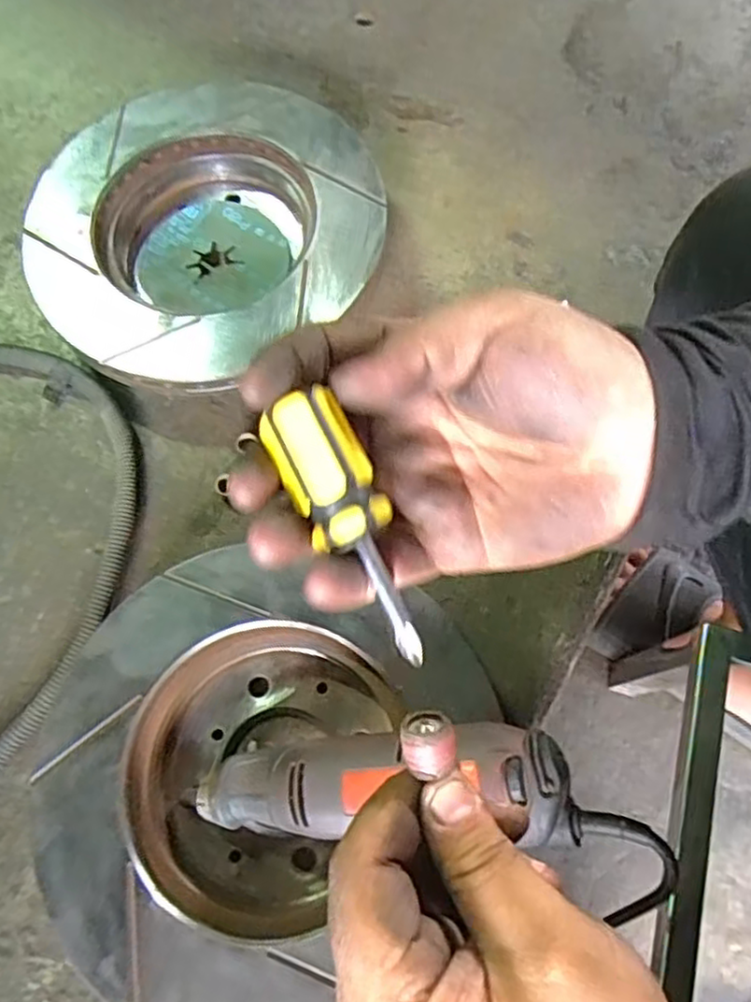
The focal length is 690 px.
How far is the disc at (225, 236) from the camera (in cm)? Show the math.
Edge pixels: (22, 236), (385, 236)
Actual size ≈ 27.1 cm
Apparent size = 385 − 22 = 363 px
Depth = focal length × actual size ÷ apparent size = 690 × 27.1 ÷ 363 = 51.5 cm
